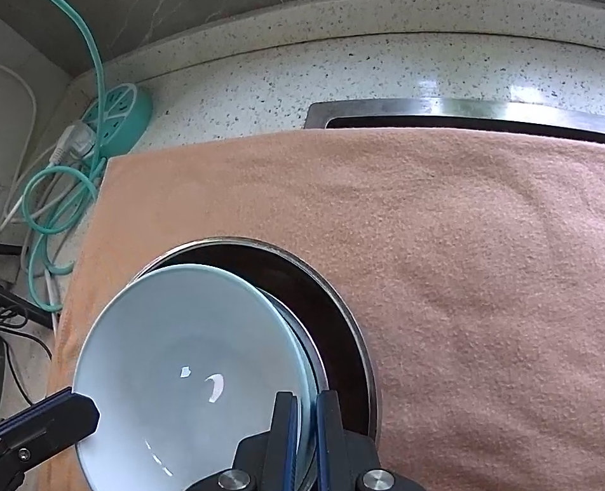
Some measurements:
Q: When you look at this photo, can you tell me which of the two, the peach towel at pixel <526, 267> or the speckled white stone table at pixel <240, 76>, is positioned farther away from the camera that took it?
A: the speckled white stone table
Q: If I'm looking through this camera, how far away is the spot at <477, 354>? (in millimeters)
A: about 176 millimeters
Q: the depth at the spot at <124, 445>? (in millimeters)
A: about 143 millimeters
Q: What's the camera's distance to the spot at <600, 451>? (in millimeters)
A: about 130 millimeters
Q: Out of the spot at <279, 218> and the spot at <417, 354>, which one is the farther away?
A: the spot at <279, 218>
Q: what depth is the spot at <39, 448> at
(in millimeters)
A: about 111 millimeters
Q: Say the depth of the spot at <115, 216>. (in millimeters)
A: about 313 millimeters
Q: Determine the distance from the peach towel at pixel <526, 267> to the speckled white stone table at pixel <240, 76>. (in millimeters)
A: about 335 millimeters
